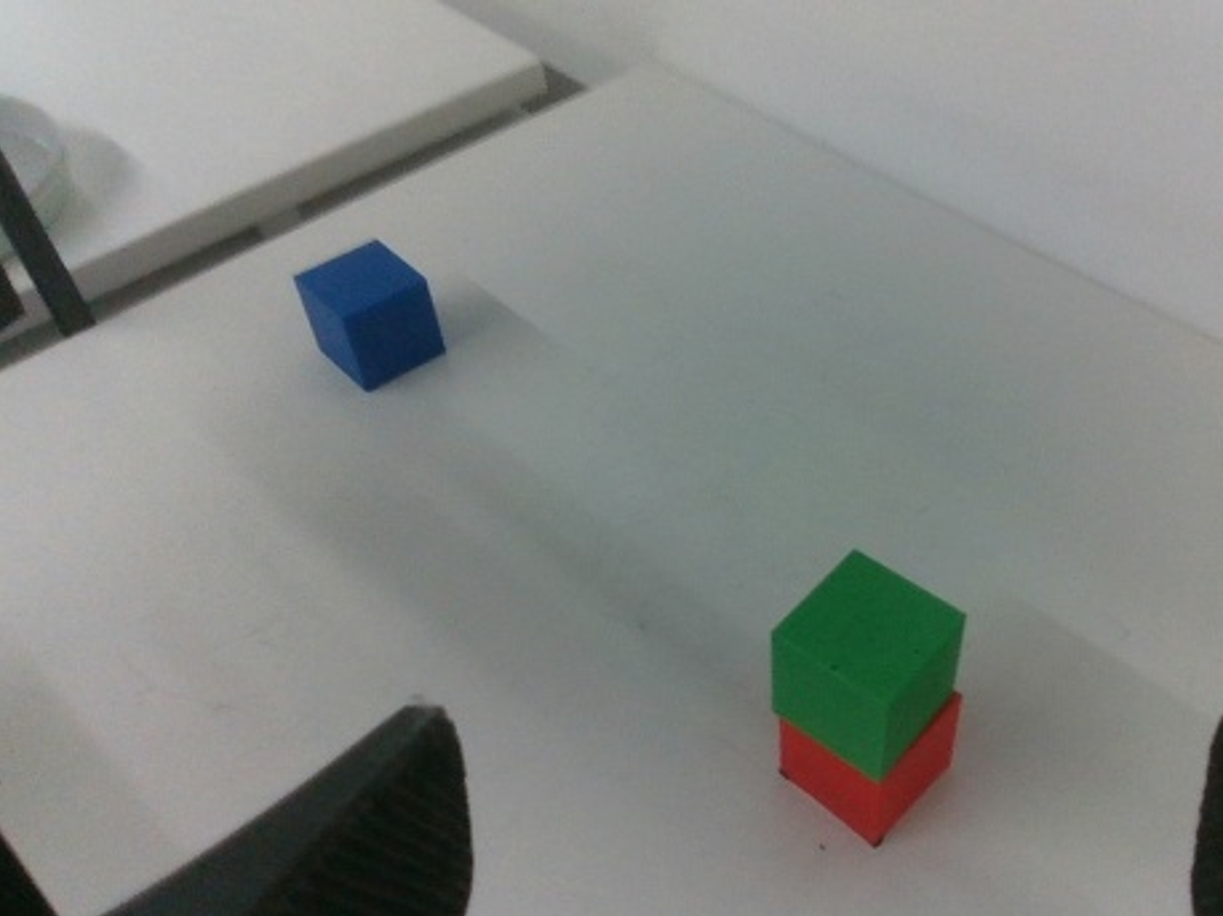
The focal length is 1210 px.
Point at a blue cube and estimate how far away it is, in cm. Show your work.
Position in the image: (369, 305)
Endpoints: (347, 255), (399, 375)
Size in the image = √((399 - 347)² + (375 - 255)²) = 131 px
Actual size ≈ 6.7 cm
Distance from the camera = focal length × actual size / size in the image = 1210 × 6.7 / 131 = 61.9 cm
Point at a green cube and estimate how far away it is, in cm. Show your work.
Position in the image: (866, 639)
Endpoints: (810, 736), (915, 585)
Size in the image = √((915 - 810)² + (736 - 585)²) = 184 px
Actual size ≈ 6.8 cm
Distance from the camera = focal length × actual size / size in the image = 1210 × 6.8 / 184 = 44.7 cm
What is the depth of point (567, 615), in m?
0.549
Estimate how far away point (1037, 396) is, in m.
0.640
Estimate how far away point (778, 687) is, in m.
0.439
